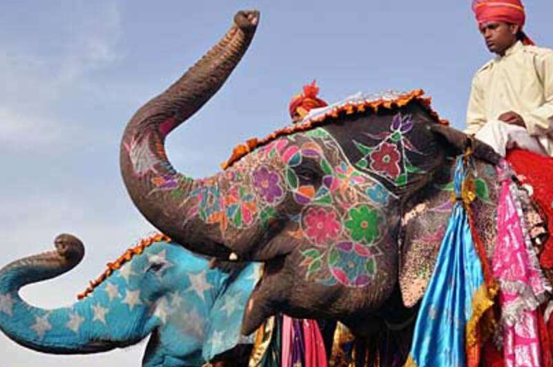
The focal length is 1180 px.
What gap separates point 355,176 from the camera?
4.39 meters

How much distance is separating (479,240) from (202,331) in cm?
284

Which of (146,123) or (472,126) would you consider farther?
(472,126)

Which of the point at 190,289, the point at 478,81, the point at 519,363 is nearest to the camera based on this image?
the point at 519,363

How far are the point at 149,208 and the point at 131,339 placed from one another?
270 centimetres

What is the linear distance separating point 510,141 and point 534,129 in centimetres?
18

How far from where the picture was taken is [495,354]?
423cm

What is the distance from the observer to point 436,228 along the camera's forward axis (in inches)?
172

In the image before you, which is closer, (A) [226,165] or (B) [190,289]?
(A) [226,165]

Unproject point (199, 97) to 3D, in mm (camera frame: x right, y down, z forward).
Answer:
(-283, -317, 4329)

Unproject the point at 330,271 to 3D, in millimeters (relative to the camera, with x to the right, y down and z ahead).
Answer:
(193, 317, 4221)

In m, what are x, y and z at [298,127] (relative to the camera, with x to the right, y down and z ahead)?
(0.09, -0.21, 4.51)

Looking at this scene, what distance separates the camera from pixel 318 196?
4346 millimetres

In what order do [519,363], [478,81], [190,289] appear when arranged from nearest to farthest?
[519,363] → [478,81] → [190,289]

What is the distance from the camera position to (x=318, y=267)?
13.9 feet

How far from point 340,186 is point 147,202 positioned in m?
0.72

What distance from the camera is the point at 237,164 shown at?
4.42 meters

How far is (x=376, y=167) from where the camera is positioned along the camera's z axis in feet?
14.5

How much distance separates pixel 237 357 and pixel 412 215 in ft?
8.40

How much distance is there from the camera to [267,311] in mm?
4286

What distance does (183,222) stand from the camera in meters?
4.20

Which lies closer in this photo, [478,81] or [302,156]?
[302,156]

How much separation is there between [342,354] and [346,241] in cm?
87
